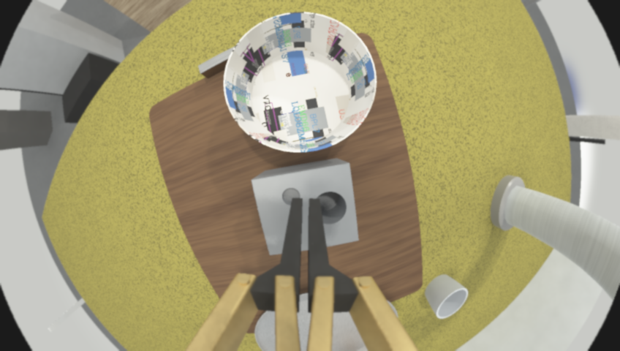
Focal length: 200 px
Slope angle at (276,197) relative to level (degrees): 0
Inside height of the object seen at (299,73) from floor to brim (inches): 2.3
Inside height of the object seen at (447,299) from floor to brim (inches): 1.5
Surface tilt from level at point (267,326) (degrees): 21
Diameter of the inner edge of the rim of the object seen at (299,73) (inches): 4.5
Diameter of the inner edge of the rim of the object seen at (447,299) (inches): 2.0
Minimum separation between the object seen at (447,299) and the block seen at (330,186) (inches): 7.1
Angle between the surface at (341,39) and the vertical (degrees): 6
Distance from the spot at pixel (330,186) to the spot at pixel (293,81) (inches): 4.6
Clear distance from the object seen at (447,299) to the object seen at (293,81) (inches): 9.9
